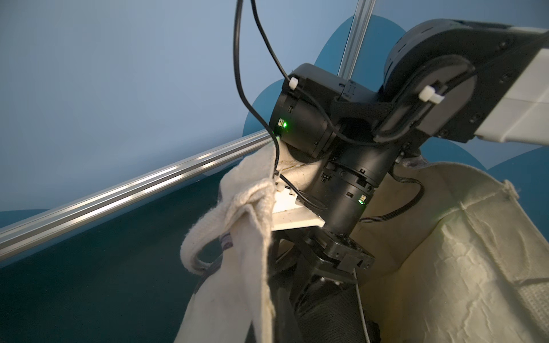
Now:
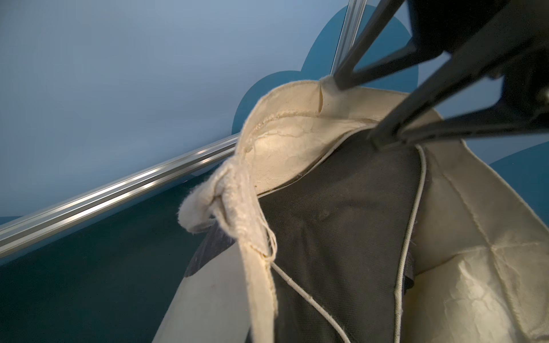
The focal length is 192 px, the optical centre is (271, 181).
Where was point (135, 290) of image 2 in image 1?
[141, 291]
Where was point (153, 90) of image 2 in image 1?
[162, 95]
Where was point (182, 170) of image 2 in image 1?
[187, 173]
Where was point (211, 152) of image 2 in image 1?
[216, 155]
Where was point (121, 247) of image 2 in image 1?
[126, 248]
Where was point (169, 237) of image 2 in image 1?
[174, 239]
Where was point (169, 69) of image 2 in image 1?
[179, 74]
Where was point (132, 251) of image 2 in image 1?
[138, 252]
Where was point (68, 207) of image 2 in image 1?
[75, 208]
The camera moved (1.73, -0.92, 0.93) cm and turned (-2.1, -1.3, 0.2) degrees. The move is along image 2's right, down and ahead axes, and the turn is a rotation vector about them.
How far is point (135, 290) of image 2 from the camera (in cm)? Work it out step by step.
Match in image 1: (141, 291)
Lens distortion: small, but non-square pixels can throw off triangulation
Depth ≈ 29.8 cm
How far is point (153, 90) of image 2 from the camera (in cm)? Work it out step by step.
Match in image 1: (162, 95)
Lens distortion: small
With the camera's turn undone = (162, 95) rotated by (2.1, 1.3, -0.2) degrees = (166, 88)
Parallax in x = 166 - 153 = 13 px
Pixels from centre = 166 - 271 = -105 px
Depth = (focal length * move right - pixels from centre * move ahead) / parallax = (192 * 1.73 - (-105) * 0.93) / 13 = (332.16 - (-97.65)) / 13 = 429.81 / 13 = 33.1 cm
